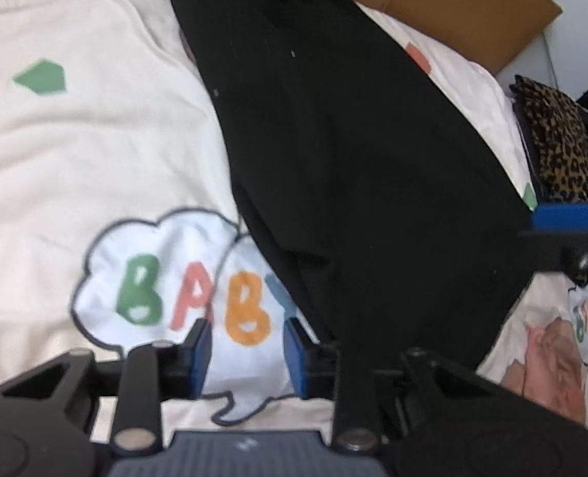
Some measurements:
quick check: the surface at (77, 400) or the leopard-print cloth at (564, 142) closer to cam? The surface at (77, 400) is nearer.
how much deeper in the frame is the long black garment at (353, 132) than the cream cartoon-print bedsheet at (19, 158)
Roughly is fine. The long black garment at (353, 132) is 115 millimeters farther back.
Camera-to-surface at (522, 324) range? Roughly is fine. Roughly 329 millimeters from the viewpoint.
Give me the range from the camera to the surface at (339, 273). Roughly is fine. Roughly 244 millimeters from the viewpoint.
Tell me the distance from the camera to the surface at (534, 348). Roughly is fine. 322 millimeters, roughly.
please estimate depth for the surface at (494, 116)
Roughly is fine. I'd say 451 millimeters.
